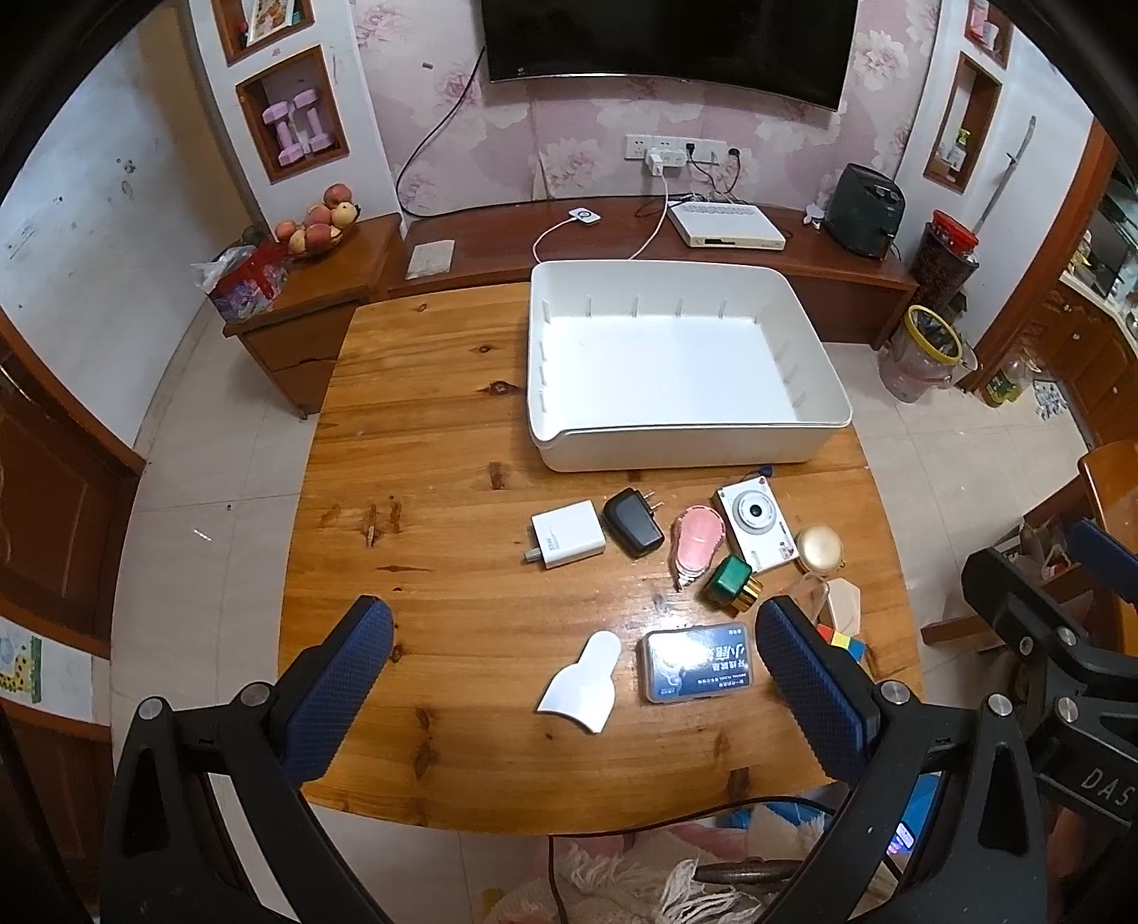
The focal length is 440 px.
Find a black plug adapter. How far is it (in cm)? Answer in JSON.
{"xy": [630, 521], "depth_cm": 37.3}
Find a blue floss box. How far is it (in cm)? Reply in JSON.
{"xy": [693, 662], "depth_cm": 30.6}
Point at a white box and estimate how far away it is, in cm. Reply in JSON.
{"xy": [658, 364], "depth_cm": 48.6}
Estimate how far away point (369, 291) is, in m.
0.889
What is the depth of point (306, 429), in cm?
125.8
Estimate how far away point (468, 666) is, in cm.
33.8
